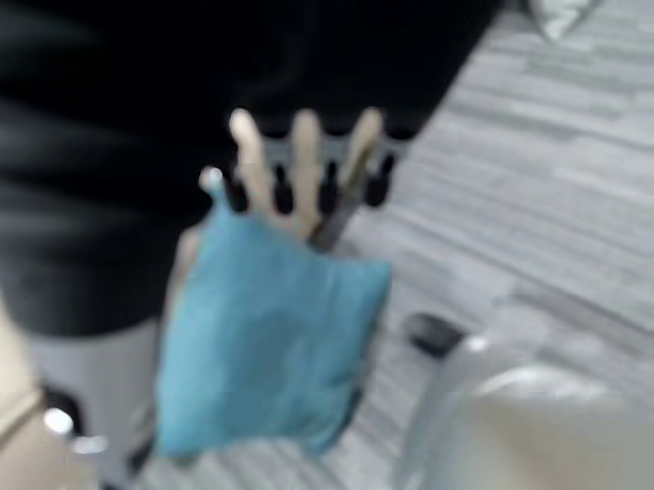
> Is pixel (470, 139) in excess of 100cm from the lens? Write 1 for yes and 0 for no.
0
> How far back from the lens is pixel (494, 121), in centimetres?
67.9cm
> Which is closer to where the photo was taken from, pixel (347, 394) or pixel (25, 291)?
Pixel (25, 291)
> What is the direct line distance between pixel (347, 394) and pixel (470, 139), in centimetres?
57.4cm
> depth of pixel (360, 407)
[centimetres]
57.9cm
> Along the viewing direction, how far away is pixel (300, 409), in centimetres?
48.6cm
> please estimate depth for pixel (608, 364)
[centimetres]
47.9cm
> Give me the direct distance from pixel (300, 409) to pixel (608, 364). [centimetres]
46.4cm
